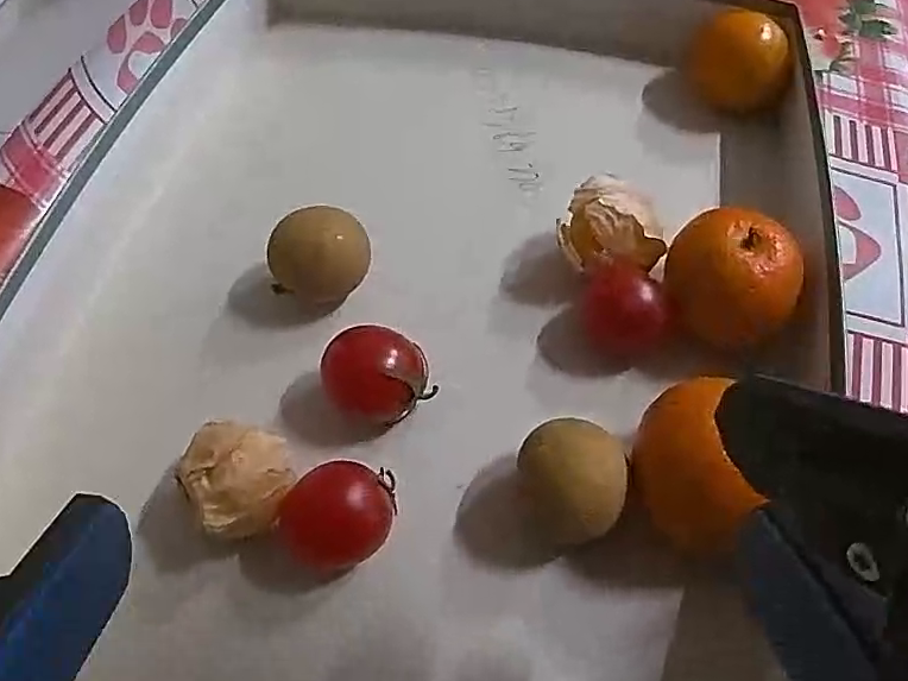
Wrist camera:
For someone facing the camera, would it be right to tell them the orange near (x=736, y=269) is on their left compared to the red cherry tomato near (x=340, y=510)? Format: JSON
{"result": "yes"}
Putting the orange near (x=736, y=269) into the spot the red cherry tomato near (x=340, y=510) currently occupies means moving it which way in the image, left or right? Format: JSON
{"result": "left"}
